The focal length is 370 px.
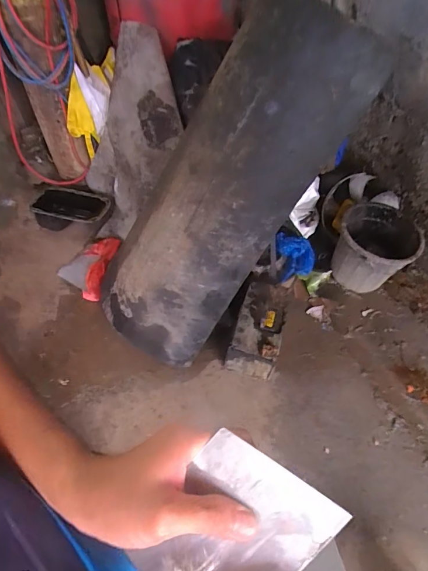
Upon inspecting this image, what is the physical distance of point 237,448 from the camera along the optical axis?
26.1cm

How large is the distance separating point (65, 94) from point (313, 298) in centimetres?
126.8

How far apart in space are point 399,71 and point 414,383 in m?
1.092

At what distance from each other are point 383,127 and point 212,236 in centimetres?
91.0

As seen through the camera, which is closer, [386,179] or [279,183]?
[279,183]

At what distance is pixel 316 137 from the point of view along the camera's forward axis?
846 mm

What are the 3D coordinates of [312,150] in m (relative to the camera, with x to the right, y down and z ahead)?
(0.228, -0.313, 0.856)

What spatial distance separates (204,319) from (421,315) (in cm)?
90.4

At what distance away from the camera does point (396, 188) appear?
152.7 cm

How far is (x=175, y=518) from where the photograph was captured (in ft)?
0.765

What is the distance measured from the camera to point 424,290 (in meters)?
1.563

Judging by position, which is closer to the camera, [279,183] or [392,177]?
[279,183]

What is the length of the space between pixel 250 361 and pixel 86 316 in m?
0.690

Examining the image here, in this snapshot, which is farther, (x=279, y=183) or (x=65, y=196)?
(x=65, y=196)

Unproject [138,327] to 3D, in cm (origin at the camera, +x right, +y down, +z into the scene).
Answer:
(-26.9, 14.9, 132.5)

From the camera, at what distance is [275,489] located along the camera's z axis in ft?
0.834

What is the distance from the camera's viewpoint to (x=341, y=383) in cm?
133.2

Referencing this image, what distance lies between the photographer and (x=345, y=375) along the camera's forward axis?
1355mm

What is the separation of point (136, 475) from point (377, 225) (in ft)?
4.626

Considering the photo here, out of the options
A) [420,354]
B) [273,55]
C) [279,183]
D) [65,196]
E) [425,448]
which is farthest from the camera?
[65,196]

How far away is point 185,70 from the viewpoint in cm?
130.3

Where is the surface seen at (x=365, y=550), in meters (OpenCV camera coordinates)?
(0.439, 0.768, 1.094)

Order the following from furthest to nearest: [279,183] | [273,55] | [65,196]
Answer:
[65,196] → [279,183] → [273,55]
